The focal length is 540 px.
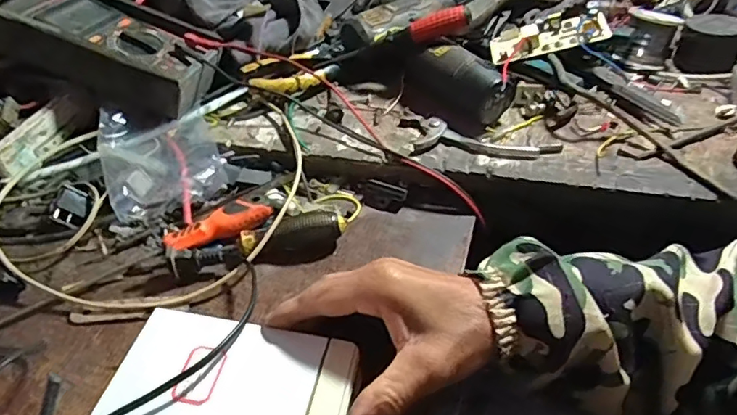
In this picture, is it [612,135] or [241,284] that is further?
[612,135]

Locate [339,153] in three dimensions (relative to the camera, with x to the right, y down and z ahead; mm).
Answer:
(-27, -51, 502)

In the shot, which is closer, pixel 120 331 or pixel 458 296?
pixel 458 296

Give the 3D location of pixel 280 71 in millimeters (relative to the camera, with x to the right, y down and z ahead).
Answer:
(-93, -143, 565)

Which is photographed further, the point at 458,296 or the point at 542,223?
the point at 542,223

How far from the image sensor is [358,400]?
0.30 meters

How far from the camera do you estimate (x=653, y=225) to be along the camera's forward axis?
0.49 meters

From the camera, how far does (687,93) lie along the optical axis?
0.55 meters

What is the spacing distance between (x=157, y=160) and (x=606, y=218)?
1.376ft

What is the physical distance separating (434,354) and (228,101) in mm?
361

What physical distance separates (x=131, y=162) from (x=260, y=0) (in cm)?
23.1

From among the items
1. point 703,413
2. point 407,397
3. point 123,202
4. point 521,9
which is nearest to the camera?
point 407,397

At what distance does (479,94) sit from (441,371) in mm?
281

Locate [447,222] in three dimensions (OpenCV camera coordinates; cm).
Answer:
(7.0, 1.3, 47.8)

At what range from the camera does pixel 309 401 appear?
318 mm

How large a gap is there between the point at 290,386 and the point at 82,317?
0.19 metres

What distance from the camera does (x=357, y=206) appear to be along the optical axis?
49.3 cm

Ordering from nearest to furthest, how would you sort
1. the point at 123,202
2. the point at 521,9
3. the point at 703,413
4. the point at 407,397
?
the point at 407,397 → the point at 703,413 → the point at 123,202 → the point at 521,9

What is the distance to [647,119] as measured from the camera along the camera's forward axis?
0.51 m

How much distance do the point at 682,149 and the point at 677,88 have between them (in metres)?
0.12

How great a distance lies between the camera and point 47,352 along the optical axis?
0.39 metres

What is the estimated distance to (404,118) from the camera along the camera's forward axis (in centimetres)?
52.8

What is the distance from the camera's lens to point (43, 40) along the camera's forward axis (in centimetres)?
51.8
